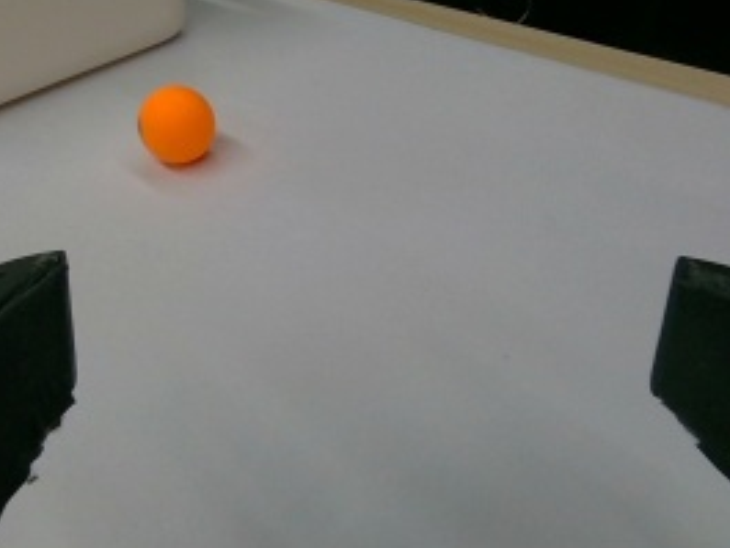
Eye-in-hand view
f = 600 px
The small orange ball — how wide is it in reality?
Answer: 3.7 cm
